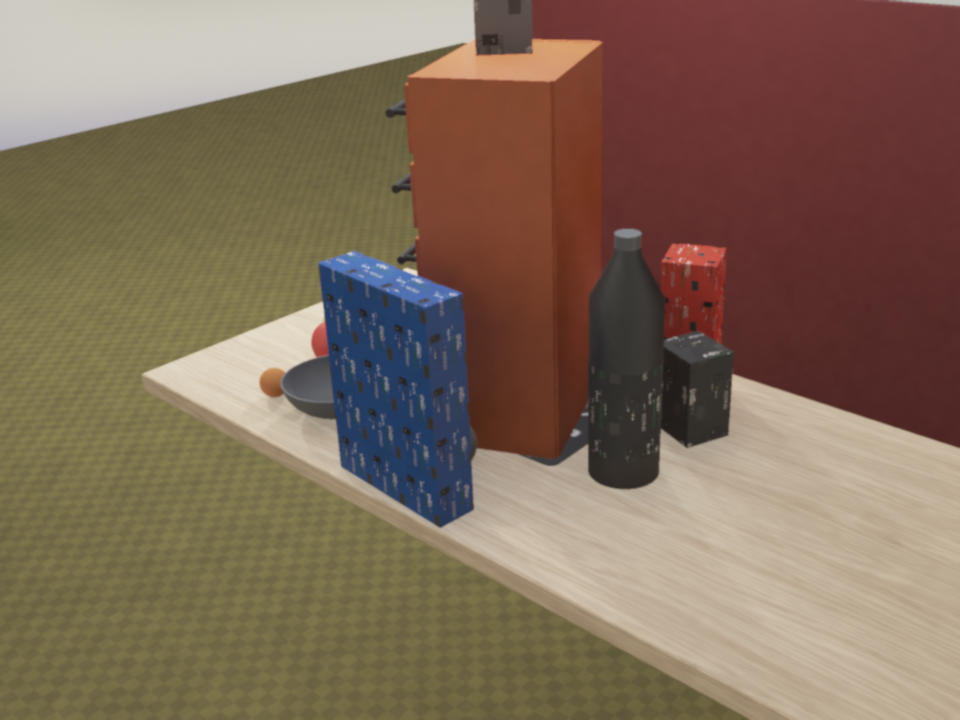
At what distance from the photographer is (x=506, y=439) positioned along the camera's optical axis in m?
1.43

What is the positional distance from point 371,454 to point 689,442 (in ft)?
1.33

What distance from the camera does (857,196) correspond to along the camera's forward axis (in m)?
1.74

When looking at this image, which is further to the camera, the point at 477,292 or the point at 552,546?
the point at 477,292

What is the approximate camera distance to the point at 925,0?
4.37 metres

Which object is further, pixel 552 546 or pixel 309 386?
pixel 309 386

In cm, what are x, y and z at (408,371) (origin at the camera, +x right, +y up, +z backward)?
(-7.9, -1.3, -123.3)

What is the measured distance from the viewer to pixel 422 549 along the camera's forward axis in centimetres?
239.4

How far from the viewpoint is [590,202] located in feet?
4.71

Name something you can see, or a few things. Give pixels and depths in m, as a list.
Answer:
- ball (271, 382): 1.578 m
- bottle (625, 369): 1.279 m

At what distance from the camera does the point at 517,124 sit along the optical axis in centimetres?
124.2

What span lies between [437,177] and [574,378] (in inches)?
13.04

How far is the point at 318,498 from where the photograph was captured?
2.59m

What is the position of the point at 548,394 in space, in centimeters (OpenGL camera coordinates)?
(8.5, -4.3, -137.9)

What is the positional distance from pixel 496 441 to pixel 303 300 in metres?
2.33

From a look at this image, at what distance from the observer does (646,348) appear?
4.172 ft

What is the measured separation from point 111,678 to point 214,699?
0.21 metres

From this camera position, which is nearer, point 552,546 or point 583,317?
point 552,546
